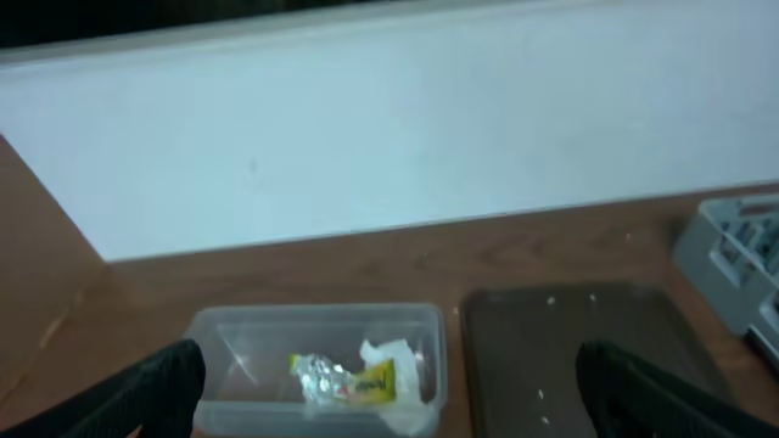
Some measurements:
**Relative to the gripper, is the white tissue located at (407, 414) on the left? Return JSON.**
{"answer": false}

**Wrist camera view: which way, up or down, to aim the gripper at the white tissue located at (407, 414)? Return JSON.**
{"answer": "down"}

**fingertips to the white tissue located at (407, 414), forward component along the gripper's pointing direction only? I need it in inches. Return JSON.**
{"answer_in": 8.3}

